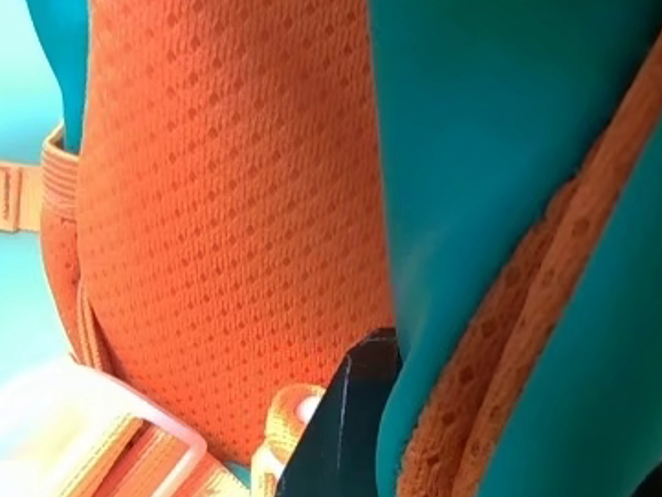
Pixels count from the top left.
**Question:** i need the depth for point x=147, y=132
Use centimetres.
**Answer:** approximately 12.0cm

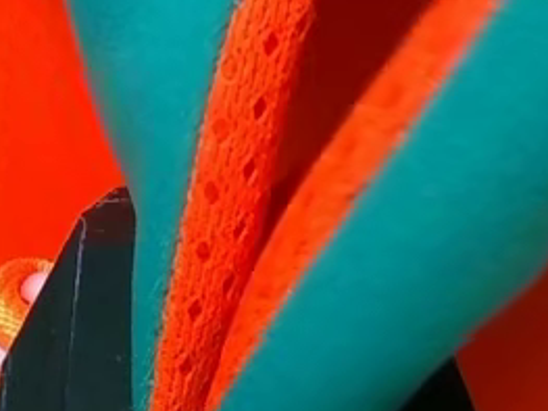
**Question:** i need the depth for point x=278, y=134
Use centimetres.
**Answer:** approximately 7.3cm

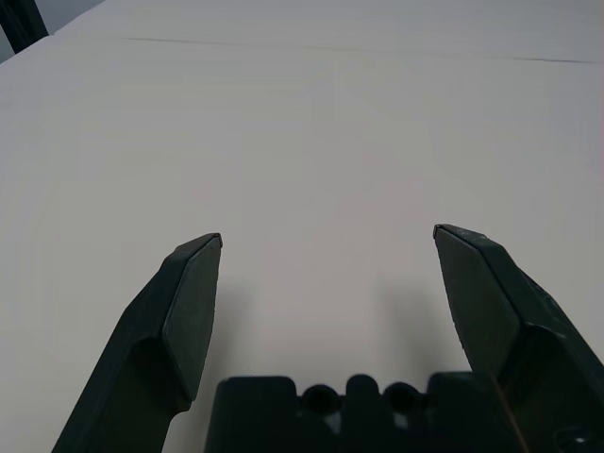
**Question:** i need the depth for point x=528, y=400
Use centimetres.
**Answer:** approximately 7.8cm

